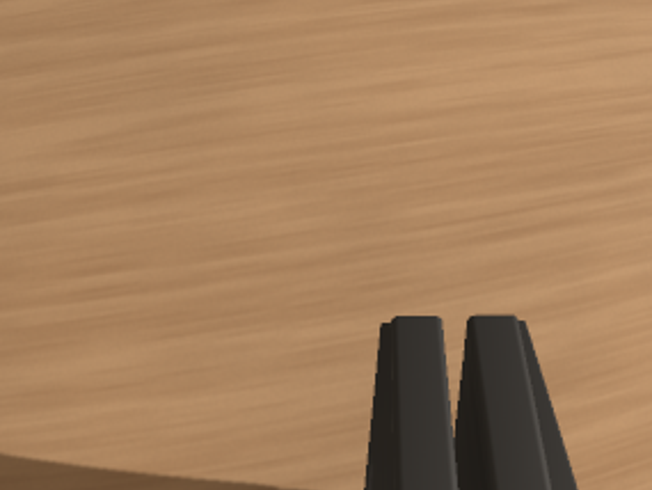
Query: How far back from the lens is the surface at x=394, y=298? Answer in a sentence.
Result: I'd say 12.6 cm.
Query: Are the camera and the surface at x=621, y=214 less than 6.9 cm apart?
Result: No
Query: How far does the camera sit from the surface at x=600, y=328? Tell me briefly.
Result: Roughly 12.7 cm from the viewpoint.
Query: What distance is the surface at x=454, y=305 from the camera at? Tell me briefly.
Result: Estimated at 12.7 cm.
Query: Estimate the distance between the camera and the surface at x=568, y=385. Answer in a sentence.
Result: It's about 12.4 cm away.
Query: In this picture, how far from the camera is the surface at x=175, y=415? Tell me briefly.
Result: Estimated at 11.9 cm.
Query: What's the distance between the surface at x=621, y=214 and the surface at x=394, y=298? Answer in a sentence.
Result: I'd say 4.6 cm.
